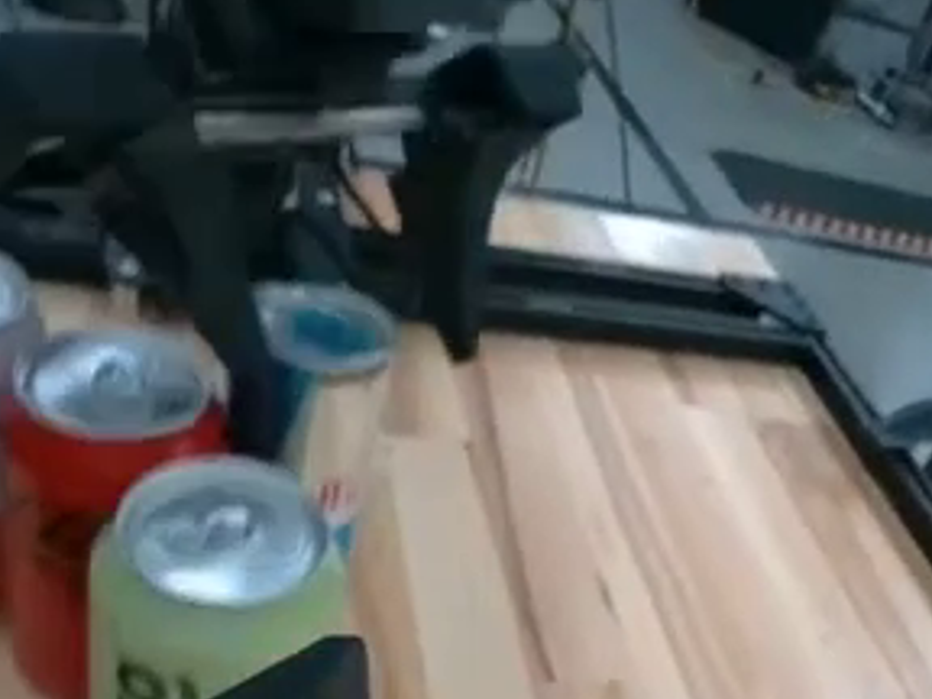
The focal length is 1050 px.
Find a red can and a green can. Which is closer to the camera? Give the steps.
Red can: at (114, 415), depth ≈ 29.8 cm
Green can: at (215, 567), depth ≈ 26.5 cm
Comparison: 26.5 < 29.8
Closer: green can
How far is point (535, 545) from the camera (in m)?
0.494
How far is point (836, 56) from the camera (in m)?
4.629
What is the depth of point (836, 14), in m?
4.696
